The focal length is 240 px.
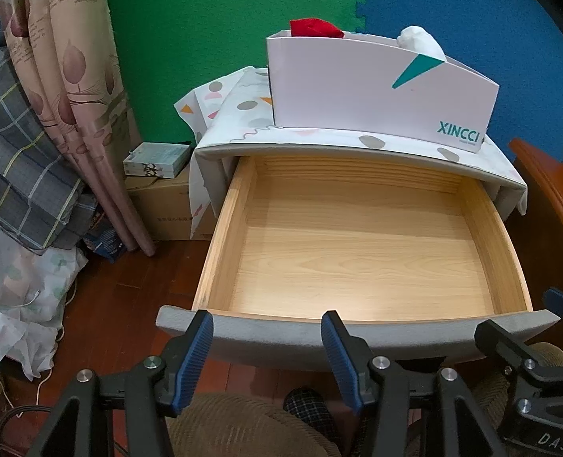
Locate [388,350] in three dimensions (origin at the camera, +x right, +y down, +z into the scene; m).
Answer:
(0.077, 0.084, 0.144)

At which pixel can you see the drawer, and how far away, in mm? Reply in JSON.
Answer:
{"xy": [365, 248], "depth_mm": 328}

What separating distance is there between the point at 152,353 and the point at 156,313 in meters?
0.119

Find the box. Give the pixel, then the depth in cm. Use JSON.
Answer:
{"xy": [373, 91], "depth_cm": 22.7}

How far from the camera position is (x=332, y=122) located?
0.266 meters

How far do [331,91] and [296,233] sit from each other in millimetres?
198

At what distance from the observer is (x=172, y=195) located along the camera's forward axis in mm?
596

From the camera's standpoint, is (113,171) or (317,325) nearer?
(317,325)

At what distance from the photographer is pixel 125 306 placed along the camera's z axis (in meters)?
0.602

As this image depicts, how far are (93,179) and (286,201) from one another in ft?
1.654

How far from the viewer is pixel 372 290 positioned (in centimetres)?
28.7

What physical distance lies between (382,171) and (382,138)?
142 mm

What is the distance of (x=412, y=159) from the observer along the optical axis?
0.797ft

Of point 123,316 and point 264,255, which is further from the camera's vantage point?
point 123,316

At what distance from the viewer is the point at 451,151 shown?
24.8 centimetres

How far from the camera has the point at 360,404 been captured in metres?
0.059

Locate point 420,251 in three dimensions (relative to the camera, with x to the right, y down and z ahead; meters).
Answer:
(0.207, 0.030, 0.320)

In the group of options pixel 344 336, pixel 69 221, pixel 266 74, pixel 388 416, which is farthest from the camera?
pixel 69 221

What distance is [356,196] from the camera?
0.394 metres
